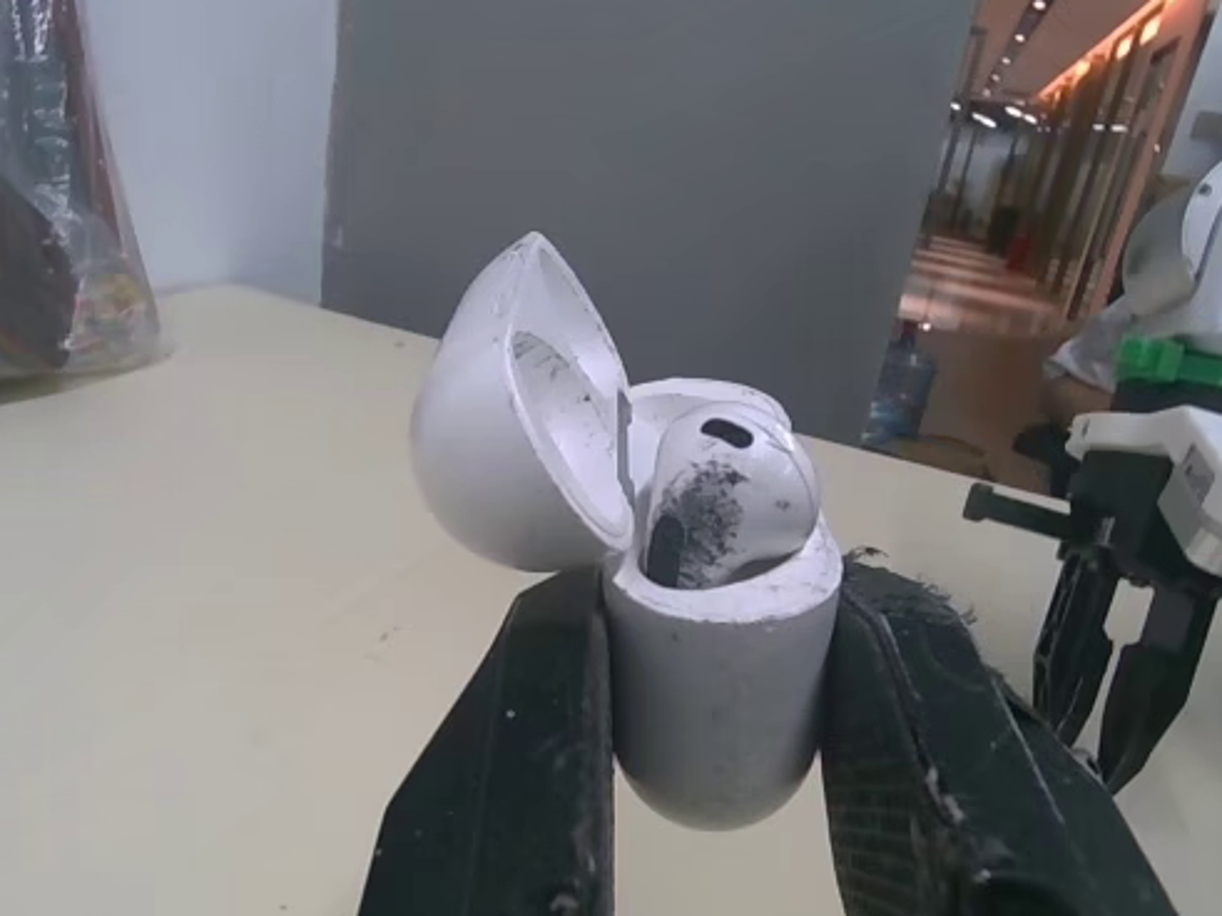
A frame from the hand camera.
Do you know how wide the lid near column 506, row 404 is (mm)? Roughly 19 millimeters
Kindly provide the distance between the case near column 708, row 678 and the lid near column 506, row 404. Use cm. Roughly 2.7 centimeters
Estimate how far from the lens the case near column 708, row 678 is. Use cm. Roughly 7.8 centimeters
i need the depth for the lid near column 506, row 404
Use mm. Roughly 77 millimeters
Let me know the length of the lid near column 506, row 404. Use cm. Roughly 3.0 centimeters
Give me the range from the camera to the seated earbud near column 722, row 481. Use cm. Roughly 8.1 centimeters
